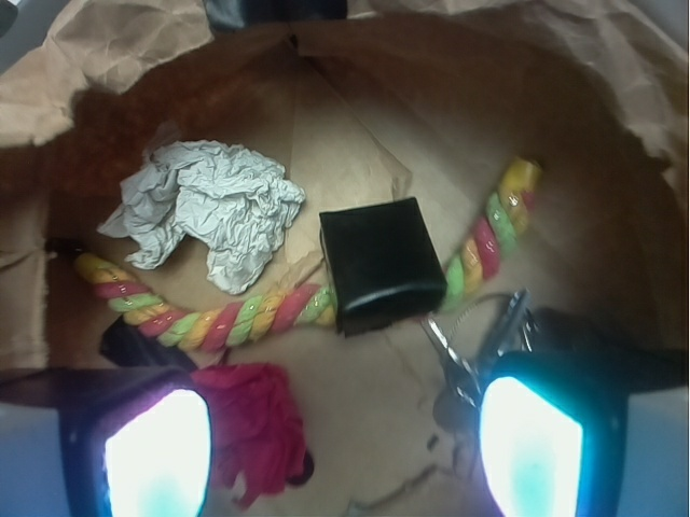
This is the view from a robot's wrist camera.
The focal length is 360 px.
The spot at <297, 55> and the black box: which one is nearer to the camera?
black box
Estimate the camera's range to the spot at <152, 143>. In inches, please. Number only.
5.5
